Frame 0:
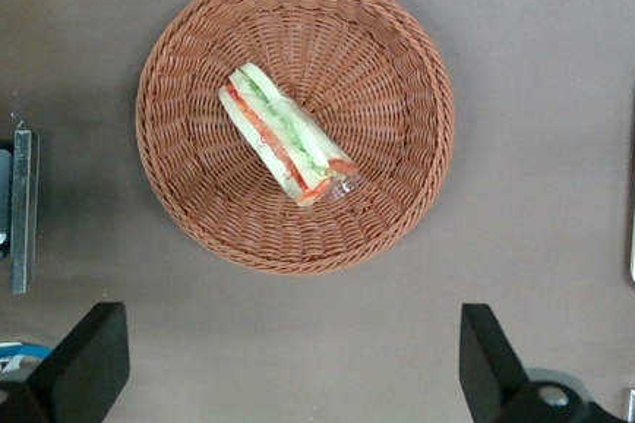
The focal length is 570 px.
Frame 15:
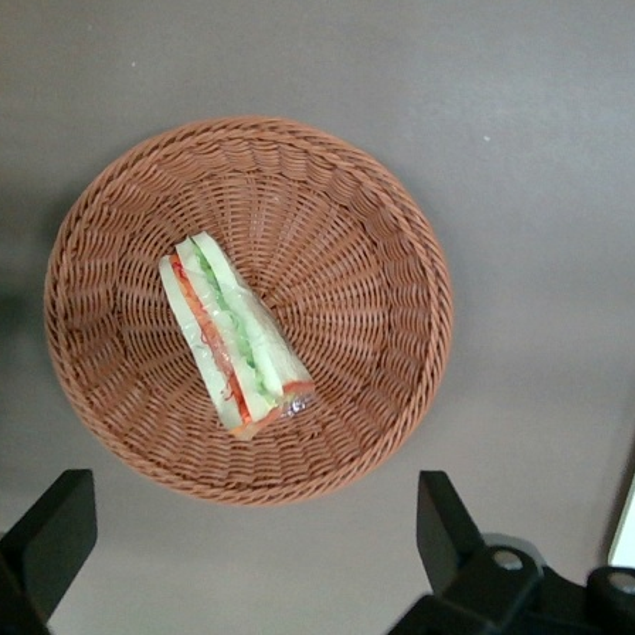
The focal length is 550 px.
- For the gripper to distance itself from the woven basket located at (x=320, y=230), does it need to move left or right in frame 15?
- left
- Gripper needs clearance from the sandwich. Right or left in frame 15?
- right
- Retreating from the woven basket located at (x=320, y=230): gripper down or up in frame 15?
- down
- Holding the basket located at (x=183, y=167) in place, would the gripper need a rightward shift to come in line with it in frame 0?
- nope
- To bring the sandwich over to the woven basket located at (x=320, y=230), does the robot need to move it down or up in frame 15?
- up
